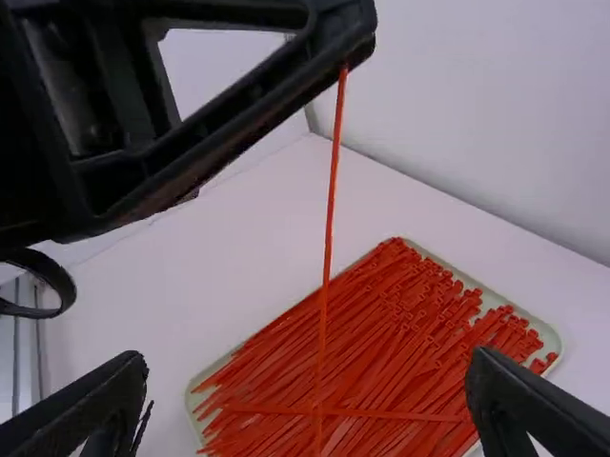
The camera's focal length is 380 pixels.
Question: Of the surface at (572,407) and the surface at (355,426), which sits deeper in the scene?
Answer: The surface at (355,426).

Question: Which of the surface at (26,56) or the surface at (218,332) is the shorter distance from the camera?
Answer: The surface at (26,56).

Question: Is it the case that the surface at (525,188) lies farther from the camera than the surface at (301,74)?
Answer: Yes.

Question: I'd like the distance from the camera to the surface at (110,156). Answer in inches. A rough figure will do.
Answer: Approximately 3 in.

